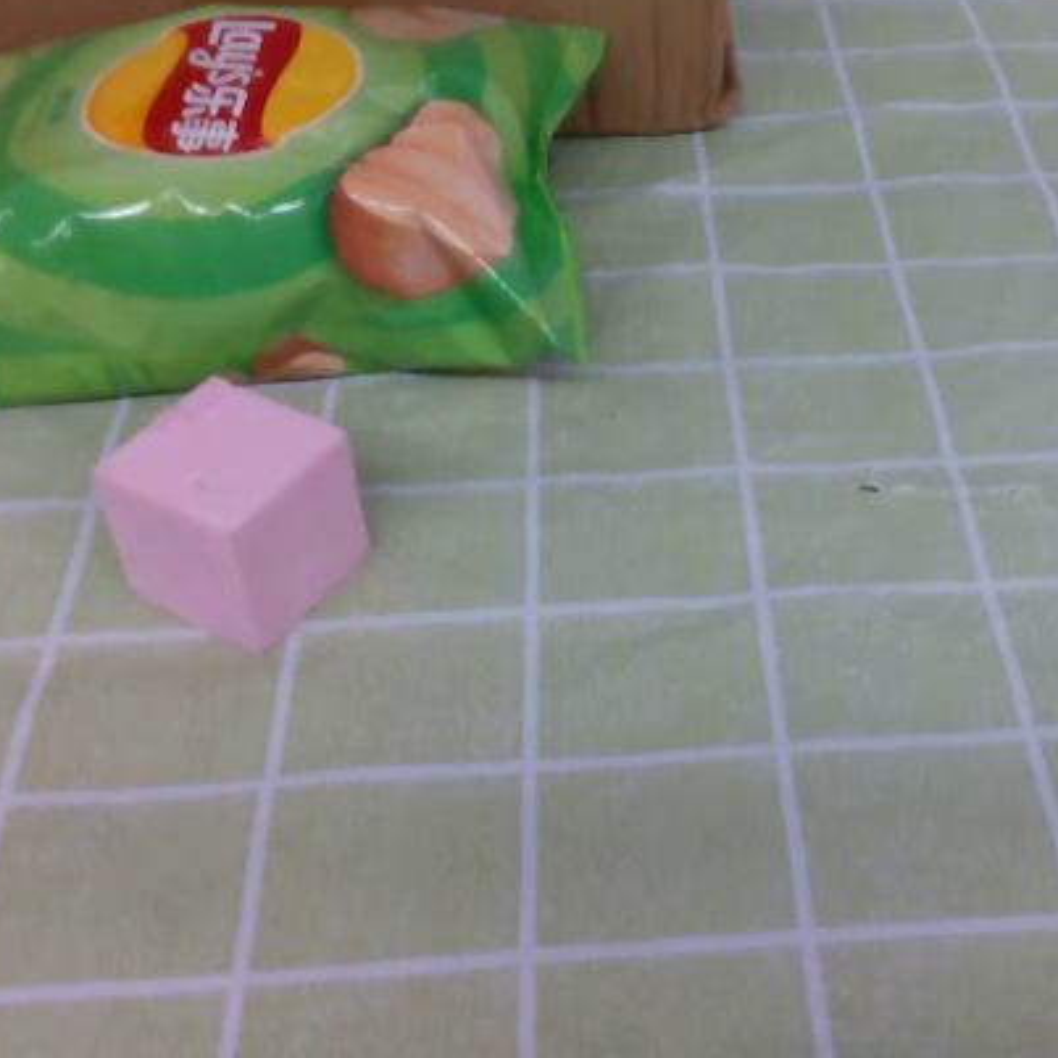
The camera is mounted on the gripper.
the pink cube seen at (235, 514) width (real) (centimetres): 5
